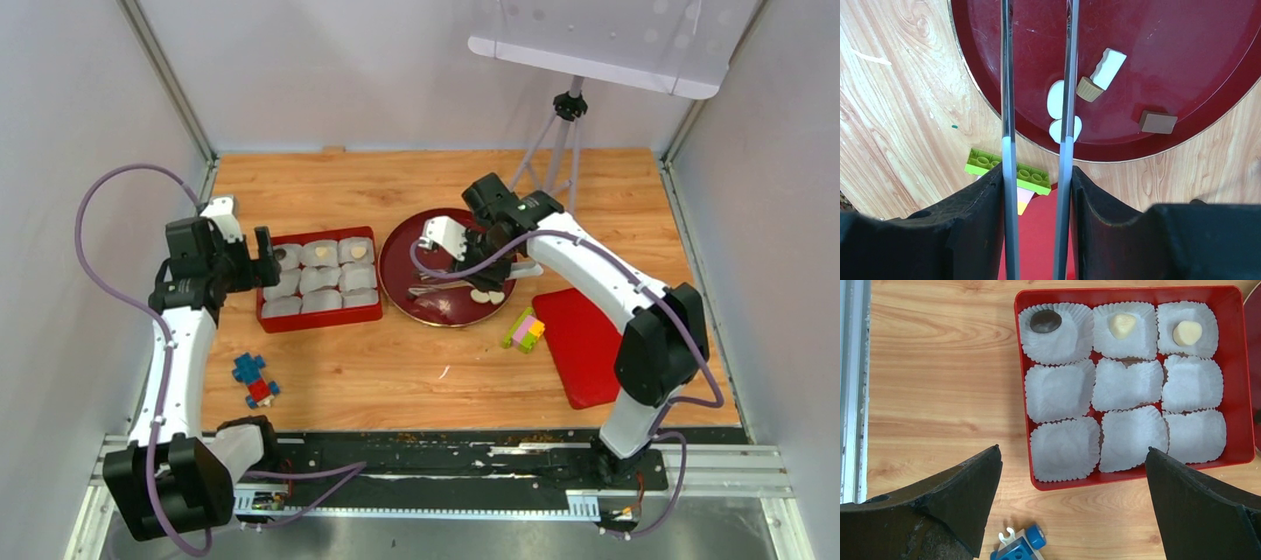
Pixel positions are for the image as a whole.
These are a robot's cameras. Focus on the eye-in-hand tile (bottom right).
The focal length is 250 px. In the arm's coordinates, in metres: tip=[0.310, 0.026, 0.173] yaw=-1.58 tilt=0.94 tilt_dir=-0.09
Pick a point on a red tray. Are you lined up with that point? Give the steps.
Red tray: pixel (1236, 367)
Going straight down, the gripper lands at: (1059, 442)
Gap right in the picture ≈ 0.206 m
Gap up in the picture ≈ 0.090 m
Picture right, in the arm's axes = (cos(yaw), sin(yaw)) = (cos(-1.58), sin(-1.58)) = (-0.009, -1.000)
Picture up, in the arm's axes = (-sin(yaw), cos(yaw)) = (1.000, -0.009)
Move = gap right × picture right + gap up × picture up = 0.206 × (-0.009, -1.000) + 0.090 × (1.000, -0.009) = (0.088, -0.207) m
Target = tip + move = (0.310, 0.026) + (0.088, -0.207) = (0.398, -0.181) m
Length of the move = √(0.088² + (-0.207)²) = 0.225 m
Lined up (within 0.02 m)? 0.225 ≥ 0.02, so no
